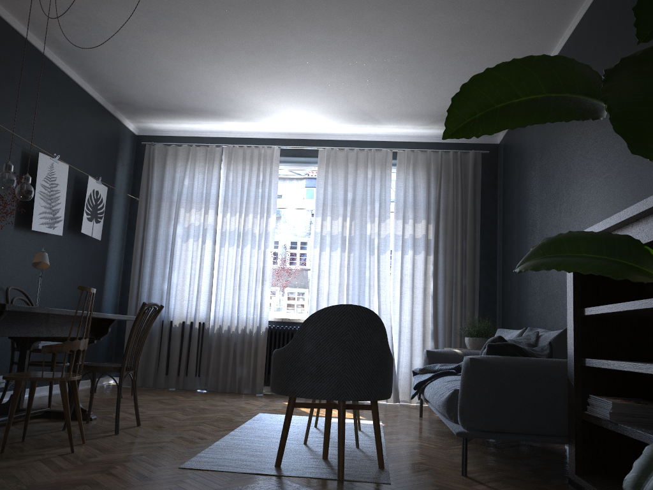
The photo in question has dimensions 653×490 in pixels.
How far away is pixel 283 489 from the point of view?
2.40 meters

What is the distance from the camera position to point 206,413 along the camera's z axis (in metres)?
4.52

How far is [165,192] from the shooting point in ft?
21.5

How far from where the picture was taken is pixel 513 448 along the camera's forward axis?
3655mm

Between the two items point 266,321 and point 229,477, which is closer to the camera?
point 229,477

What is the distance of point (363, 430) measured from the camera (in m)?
4.02

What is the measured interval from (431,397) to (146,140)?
4.82 metres

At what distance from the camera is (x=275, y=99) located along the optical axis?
5.73 m

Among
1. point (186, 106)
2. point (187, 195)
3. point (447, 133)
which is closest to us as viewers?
point (447, 133)

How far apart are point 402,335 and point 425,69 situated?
2.72 meters

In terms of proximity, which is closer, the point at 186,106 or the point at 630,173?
the point at 630,173

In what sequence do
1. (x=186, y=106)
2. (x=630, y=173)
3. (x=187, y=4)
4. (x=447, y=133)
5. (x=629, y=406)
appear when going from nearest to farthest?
(x=447, y=133)
(x=629, y=406)
(x=630, y=173)
(x=187, y=4)
(x=186, y=106)

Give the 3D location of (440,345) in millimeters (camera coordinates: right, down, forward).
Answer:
(1218, 973, 6016)

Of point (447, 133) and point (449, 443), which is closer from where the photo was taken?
point (447, 133)

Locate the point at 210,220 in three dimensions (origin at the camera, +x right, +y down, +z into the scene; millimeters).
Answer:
(-1323, -384, 6464)

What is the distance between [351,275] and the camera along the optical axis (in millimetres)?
6166

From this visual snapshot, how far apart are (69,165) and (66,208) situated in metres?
0.41

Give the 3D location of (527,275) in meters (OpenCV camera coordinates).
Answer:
(1.80, 0.19, 5.06)

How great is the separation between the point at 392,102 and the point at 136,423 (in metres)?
3.77

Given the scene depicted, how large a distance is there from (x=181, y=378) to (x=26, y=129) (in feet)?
9.69

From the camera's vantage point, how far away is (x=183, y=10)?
166 inches

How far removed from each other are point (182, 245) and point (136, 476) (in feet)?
13.6

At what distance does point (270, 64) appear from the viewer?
16.3ft
